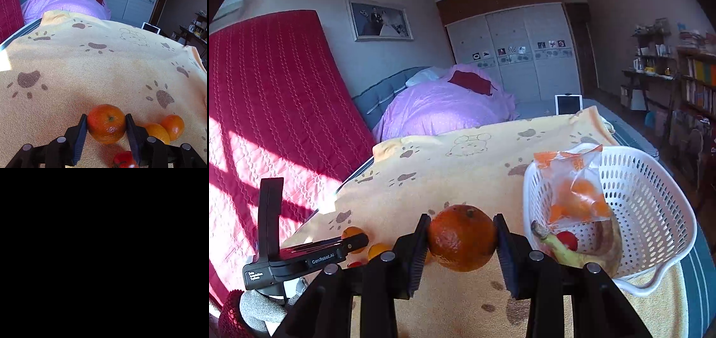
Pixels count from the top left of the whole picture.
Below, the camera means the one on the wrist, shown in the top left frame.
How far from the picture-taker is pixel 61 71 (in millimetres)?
189

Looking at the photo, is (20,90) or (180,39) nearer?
(20,90)

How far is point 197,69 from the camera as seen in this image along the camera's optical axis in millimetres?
335

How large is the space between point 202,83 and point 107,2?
3.65 m

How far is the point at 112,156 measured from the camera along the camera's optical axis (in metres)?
0.12

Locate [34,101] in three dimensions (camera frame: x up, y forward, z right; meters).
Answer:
(-0.023, 0.143, -0.095)

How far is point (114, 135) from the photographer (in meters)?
0.10

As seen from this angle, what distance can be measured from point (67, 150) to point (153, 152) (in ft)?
0.19

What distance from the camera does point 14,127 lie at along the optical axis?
10.9 centimetres

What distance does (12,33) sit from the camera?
0.63 meters

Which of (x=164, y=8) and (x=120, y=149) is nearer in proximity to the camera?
(x=120, y=149)

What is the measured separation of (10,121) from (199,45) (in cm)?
329.5

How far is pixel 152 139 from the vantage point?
74 millimetres

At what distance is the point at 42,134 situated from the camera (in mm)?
116

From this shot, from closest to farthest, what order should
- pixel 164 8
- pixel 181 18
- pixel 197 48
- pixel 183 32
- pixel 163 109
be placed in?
pixel 163 109 < pixel 197 48 < pixel 183 32 < pixel 181 18 < pixel 164 8

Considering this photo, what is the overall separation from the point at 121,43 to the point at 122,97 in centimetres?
18.1

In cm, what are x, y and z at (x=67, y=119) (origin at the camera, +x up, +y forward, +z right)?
(-4.4, 13.8, -4.5)
